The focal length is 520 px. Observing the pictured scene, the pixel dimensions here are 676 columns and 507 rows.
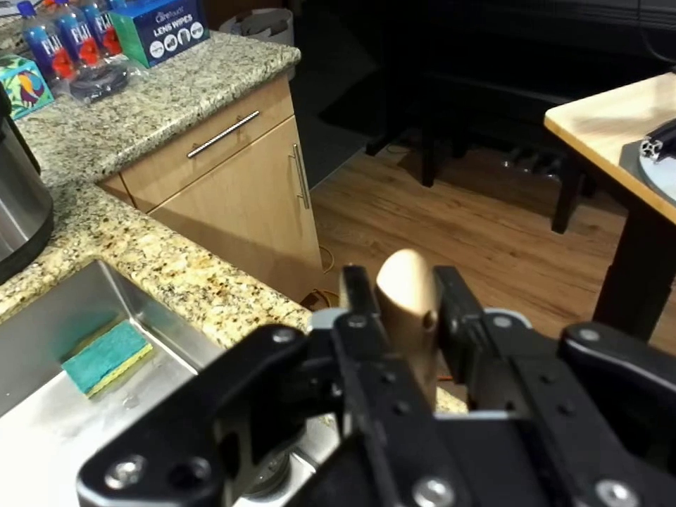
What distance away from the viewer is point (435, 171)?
211.4 centimetres

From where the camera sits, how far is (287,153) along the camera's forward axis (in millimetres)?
1274

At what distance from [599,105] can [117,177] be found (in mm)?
823

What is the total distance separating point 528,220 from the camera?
6.112ft

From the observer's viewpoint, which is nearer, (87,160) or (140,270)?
(140,270)

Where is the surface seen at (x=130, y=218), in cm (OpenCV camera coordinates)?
(-31.0, -5.2, 75.7)

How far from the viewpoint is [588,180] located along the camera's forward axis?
6.255ft

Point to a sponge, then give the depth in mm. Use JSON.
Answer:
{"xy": [105, 355], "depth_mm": 747}

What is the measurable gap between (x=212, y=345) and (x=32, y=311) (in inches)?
10.86

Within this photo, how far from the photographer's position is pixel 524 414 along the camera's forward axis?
9.8 centimetres

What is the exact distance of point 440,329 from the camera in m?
0.16

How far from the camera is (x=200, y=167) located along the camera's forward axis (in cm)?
108.5

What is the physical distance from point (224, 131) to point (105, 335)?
0.51 meters

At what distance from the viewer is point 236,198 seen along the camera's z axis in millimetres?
1210

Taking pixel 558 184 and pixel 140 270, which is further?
pixel 558 184

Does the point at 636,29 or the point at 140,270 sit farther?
the point at 636,29

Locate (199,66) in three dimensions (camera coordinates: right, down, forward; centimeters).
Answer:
(-30.8, -41.6, 113.5)

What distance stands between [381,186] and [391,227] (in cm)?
24.4
